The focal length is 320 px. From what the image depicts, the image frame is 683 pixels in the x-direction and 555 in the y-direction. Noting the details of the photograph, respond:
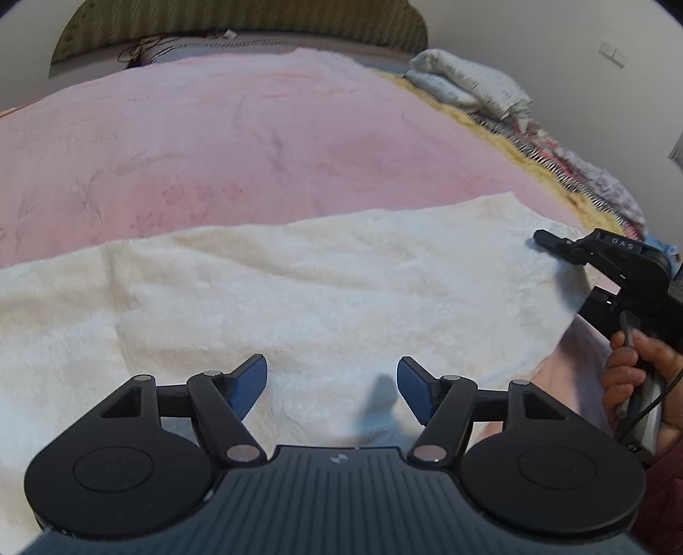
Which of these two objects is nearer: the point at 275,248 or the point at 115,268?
the point at 115,268

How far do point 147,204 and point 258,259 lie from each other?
0.116 meters

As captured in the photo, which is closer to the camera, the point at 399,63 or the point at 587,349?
the point at 587,349

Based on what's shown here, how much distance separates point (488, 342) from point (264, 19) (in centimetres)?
152.6

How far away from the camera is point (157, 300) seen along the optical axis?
15.7 centimetres

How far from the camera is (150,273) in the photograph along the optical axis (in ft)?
0.539

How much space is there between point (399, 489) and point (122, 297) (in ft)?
0.570

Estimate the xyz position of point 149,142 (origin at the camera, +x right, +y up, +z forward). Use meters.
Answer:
(-0.206, 0.153, 0.274)

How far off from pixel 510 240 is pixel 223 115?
0.358 m

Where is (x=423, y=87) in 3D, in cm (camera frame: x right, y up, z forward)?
(24.7, 58.2, 78.7)

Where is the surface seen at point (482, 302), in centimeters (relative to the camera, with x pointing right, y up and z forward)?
(10.8, -1.4, 22.2)

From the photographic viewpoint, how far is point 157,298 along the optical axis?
6.21 inches

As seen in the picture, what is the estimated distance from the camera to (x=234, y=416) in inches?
2.90

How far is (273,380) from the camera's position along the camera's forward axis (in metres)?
0.153

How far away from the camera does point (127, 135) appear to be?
0.908 ft

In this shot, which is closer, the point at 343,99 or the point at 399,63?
the point at 343,99

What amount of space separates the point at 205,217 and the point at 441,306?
184mm

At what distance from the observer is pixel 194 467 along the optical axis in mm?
51

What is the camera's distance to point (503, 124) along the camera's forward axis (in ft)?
2.574

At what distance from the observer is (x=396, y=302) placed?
0.673 feet

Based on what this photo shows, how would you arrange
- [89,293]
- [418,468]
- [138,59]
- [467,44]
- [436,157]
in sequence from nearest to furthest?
[418,468]
[89,293]
[436,157]
[138,59]
[467,44]

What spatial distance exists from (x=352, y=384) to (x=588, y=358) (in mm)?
238

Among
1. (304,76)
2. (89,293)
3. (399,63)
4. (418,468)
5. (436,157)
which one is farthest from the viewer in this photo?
(399,63)
